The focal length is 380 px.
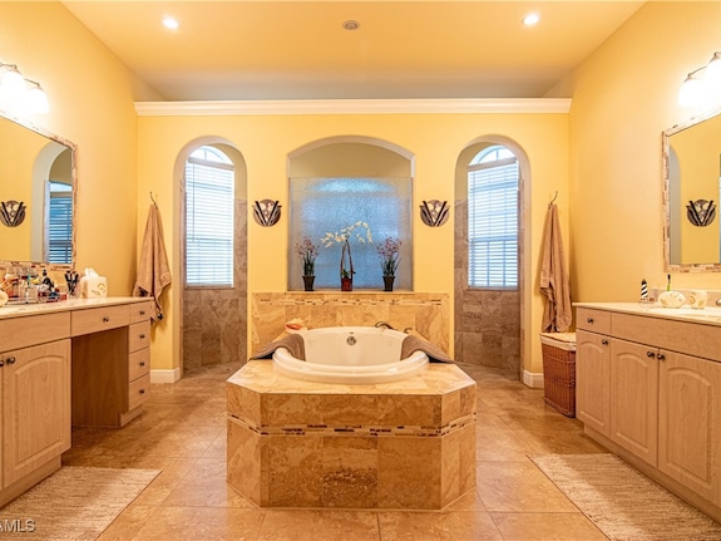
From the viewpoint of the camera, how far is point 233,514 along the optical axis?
1.63 m

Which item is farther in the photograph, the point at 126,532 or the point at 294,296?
the point at 294,296

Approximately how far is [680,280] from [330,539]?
97.9 inches

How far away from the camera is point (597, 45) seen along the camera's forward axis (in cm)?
318

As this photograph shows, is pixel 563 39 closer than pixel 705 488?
No

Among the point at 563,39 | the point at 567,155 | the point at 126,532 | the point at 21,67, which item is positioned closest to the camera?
the point at 126,532

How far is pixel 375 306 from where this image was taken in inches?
136

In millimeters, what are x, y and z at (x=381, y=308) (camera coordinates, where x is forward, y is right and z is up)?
(3467, 190, -343)

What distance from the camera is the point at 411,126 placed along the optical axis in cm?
359

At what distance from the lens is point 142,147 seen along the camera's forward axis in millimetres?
3559

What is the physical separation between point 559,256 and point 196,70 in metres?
3.72

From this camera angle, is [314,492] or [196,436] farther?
[196,436]

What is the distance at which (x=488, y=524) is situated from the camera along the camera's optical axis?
1619 millimetres

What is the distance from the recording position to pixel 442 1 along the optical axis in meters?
2.62

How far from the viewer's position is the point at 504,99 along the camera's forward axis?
3.53 m

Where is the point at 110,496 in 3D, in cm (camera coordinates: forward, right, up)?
(175, -118, -106)

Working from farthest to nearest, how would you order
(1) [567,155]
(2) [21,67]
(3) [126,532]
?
(1) [567,155], (2) [21,67], (3) [126,532]

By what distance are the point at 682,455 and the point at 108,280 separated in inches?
153

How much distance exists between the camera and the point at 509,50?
320 cm

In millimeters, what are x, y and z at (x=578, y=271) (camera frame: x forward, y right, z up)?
(3498, 1970, -11)

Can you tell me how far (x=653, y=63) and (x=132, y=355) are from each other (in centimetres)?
407

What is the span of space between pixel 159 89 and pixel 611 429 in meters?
4.69

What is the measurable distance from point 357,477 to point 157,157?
336cm
